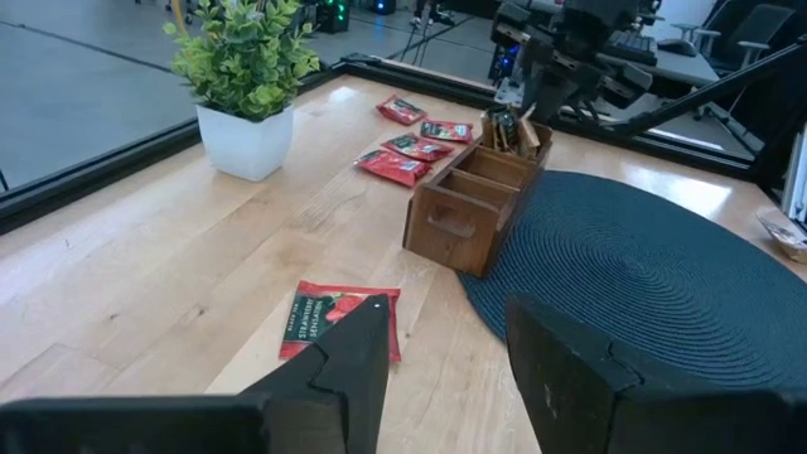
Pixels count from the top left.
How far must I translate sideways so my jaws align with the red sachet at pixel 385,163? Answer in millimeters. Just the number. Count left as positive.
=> +37
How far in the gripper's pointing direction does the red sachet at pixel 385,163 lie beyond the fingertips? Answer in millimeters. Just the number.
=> 376
